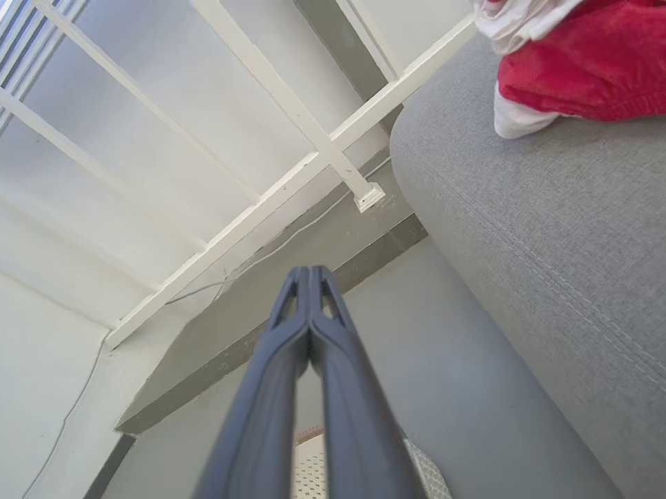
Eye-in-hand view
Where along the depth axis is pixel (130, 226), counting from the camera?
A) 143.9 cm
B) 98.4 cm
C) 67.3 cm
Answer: B
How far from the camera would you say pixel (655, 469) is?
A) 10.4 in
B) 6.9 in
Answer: B
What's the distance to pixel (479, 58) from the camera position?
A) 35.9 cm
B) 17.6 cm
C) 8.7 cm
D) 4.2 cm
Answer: A
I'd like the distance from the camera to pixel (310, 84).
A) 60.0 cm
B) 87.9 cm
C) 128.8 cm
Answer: B
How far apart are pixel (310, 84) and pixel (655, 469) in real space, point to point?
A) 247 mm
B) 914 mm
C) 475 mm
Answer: B
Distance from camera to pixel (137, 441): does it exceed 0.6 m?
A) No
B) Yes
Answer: B
